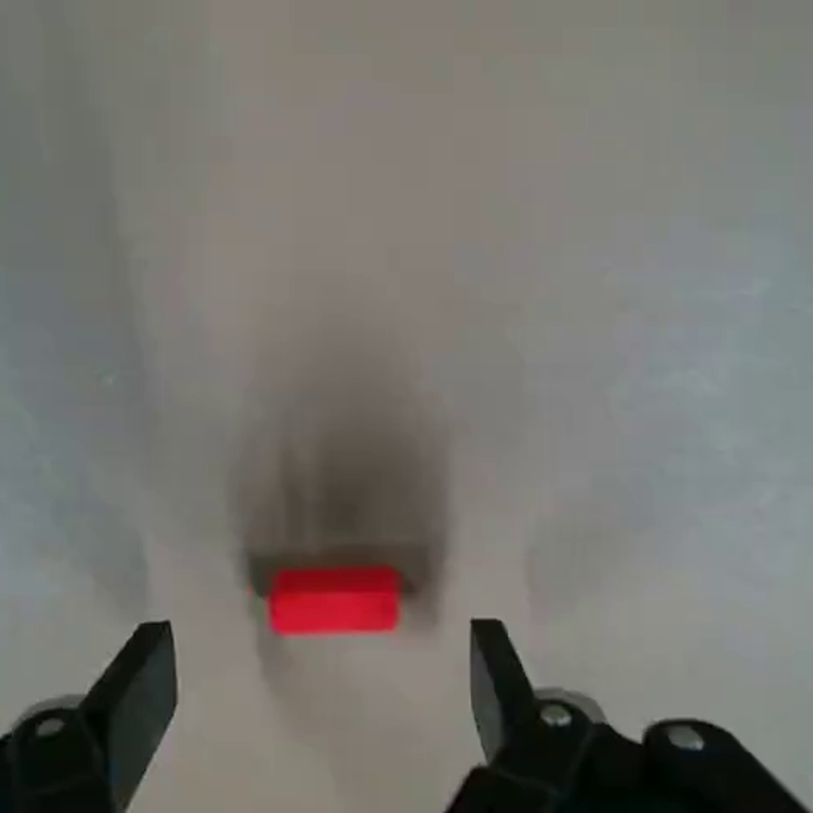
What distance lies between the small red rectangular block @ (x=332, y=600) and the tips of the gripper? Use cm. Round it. 1 centimeter.
